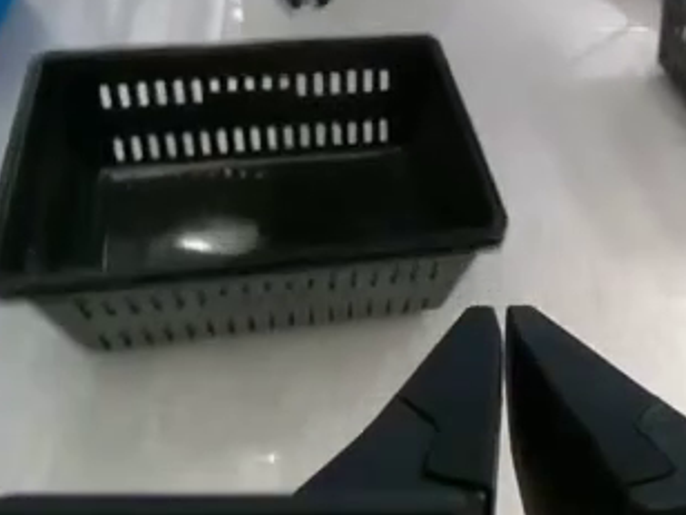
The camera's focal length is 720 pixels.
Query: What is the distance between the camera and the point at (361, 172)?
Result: ~0.329 m
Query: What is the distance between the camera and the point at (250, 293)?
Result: ~0.244 m
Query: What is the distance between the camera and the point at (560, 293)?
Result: ~0.284 m
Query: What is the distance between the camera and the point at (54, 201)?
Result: ~0.278 m
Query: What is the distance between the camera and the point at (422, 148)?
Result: ~0.316 m
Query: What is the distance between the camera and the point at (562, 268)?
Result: ~0.293 m
